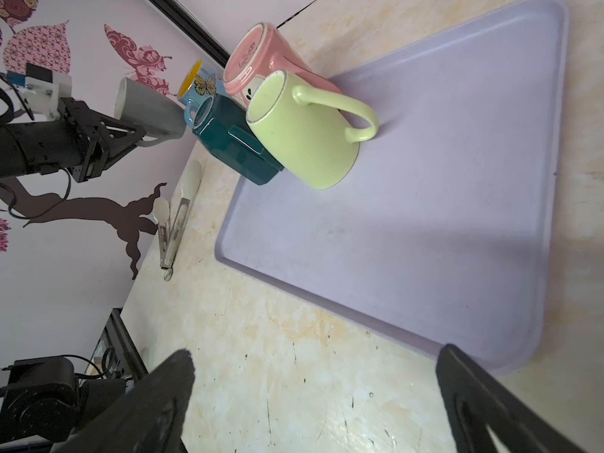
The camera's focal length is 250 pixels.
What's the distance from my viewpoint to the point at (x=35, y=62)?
0.573 m
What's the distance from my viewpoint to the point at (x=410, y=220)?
0.211 m
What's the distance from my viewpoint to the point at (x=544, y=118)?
0.167 m
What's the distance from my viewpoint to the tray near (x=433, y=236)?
0.193 m
